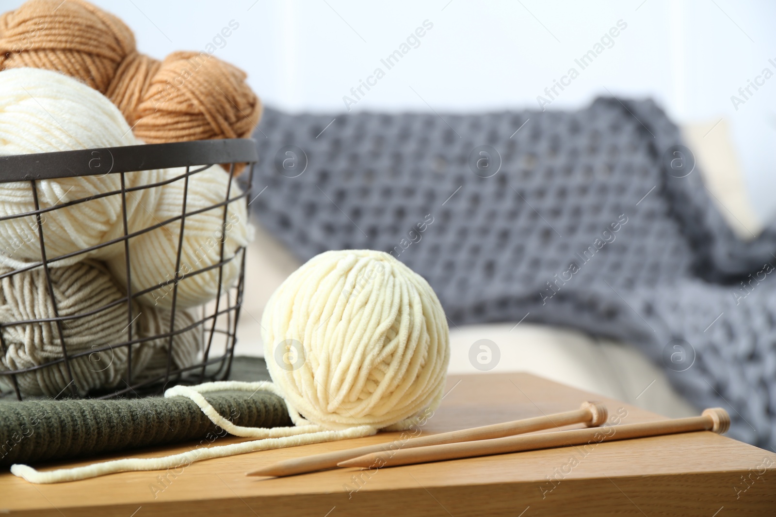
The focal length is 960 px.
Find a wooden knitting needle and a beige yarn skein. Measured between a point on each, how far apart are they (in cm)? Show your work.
Wooden knitting needle: at (545, 442), depth ≈ 48.3 cm
Beige yarn skein: at (328, 361), depth ≈ 48.5 cm
Difference in the image plane ≈ 11.7 cm
Depth difference = 48.5 - 48.3 = 0.2 cm
Straight-line distance = √(difference in the image plane² + depth difference²) = √(11.7² + 0.2²) = 11.7 cm
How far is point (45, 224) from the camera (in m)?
0.485
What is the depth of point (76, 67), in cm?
56.2
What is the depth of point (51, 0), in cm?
55.8
